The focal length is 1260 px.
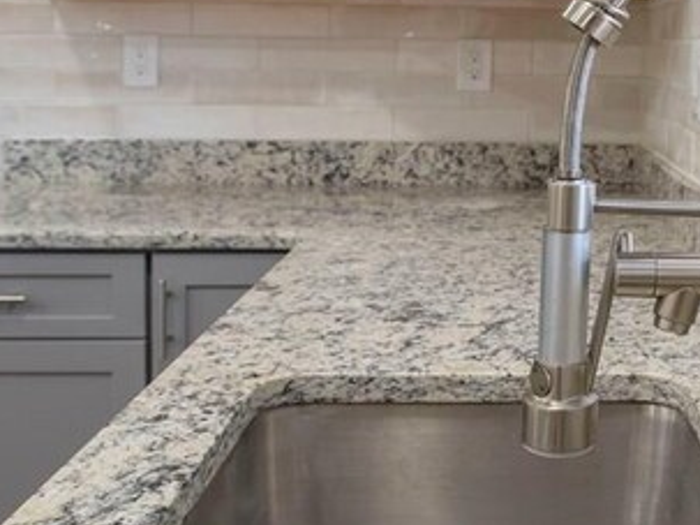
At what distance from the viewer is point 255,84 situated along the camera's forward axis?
282cm

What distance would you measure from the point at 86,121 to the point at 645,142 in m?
1.23

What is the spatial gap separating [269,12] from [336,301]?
1.42 m

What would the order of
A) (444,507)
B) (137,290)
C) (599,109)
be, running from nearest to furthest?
(444,507) < (137,290) < (599,109)

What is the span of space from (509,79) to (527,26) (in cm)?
12

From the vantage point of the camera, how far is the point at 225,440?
1.00 metres

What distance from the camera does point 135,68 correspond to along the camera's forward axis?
2819 millimetres

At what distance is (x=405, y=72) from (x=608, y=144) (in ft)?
1.57

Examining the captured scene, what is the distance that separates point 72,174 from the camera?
2.83m

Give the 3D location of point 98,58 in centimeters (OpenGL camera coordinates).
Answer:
(-55, 45, -283)

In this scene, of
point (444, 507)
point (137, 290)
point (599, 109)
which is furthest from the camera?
point (599, 109)

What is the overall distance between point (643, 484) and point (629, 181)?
167cm

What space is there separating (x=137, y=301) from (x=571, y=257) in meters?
1.56

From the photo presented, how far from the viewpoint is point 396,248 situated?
6.40 ft

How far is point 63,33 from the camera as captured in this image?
2.82 meters

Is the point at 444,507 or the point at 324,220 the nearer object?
the point at 444,507

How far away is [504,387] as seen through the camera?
1.16 meters

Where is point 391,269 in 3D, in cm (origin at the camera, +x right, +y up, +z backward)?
(6, -1, -176)

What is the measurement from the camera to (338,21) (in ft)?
9.20

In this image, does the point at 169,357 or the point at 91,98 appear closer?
the point at 169,357

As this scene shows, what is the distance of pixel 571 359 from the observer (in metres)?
0.70

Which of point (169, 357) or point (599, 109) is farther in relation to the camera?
point (599, 109)

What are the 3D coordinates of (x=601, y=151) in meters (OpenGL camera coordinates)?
(0.56, 0.25, -2.77)
